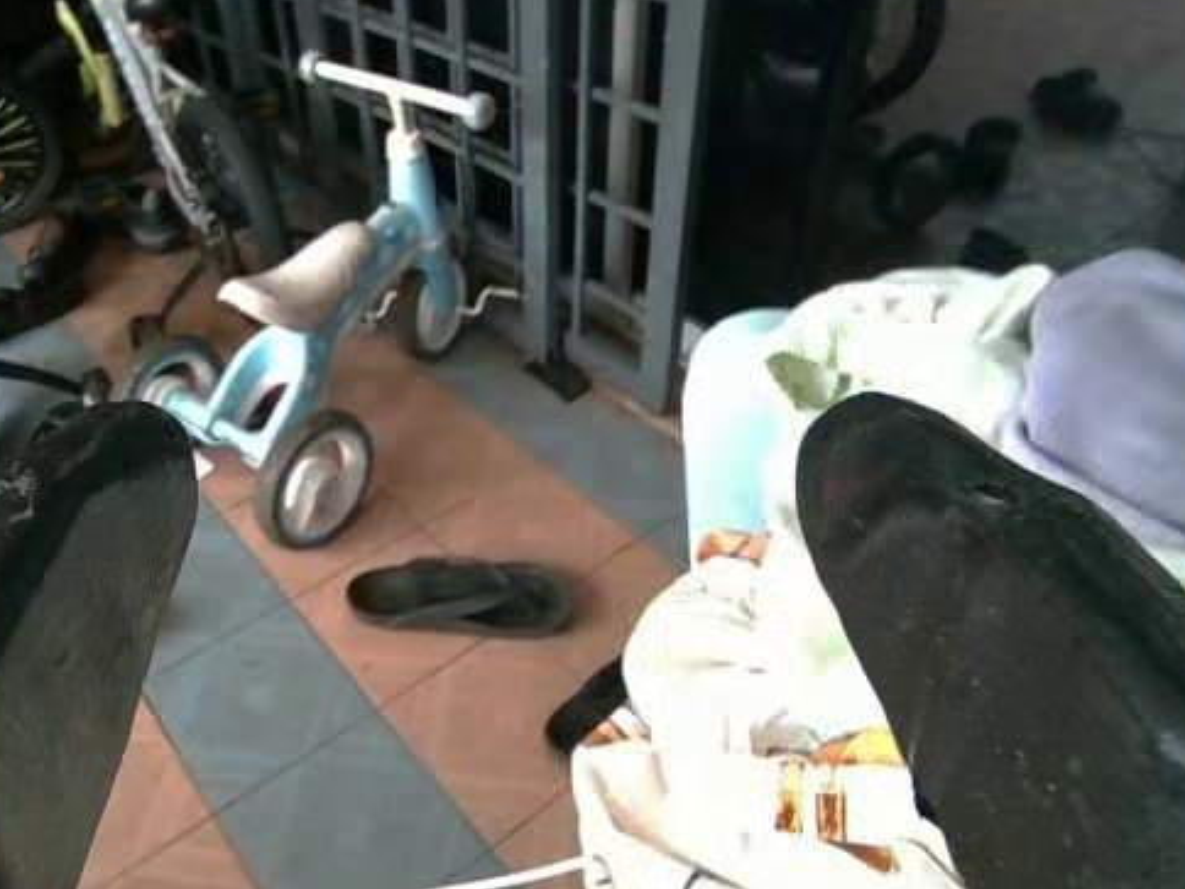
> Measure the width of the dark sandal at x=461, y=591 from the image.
My estimate is 0.079 metres.
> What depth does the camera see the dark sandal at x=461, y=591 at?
It's roughly 1.097 metres from the lens.
